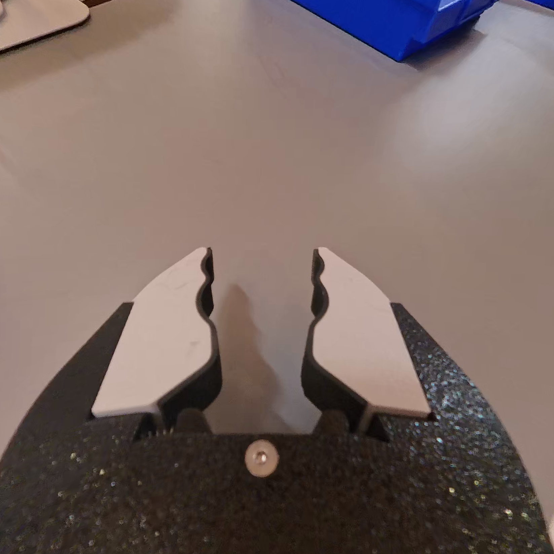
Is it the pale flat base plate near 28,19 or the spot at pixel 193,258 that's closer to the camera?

spot at pixel 193,258

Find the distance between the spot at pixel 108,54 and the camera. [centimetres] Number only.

27

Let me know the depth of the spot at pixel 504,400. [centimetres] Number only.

17

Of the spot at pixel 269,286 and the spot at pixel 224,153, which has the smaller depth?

spot at pixel 269,286

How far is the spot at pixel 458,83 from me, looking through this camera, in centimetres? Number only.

30

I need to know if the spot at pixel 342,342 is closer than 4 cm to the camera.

no

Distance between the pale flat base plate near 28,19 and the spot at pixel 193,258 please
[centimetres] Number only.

40

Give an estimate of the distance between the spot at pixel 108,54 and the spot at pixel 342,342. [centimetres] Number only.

37

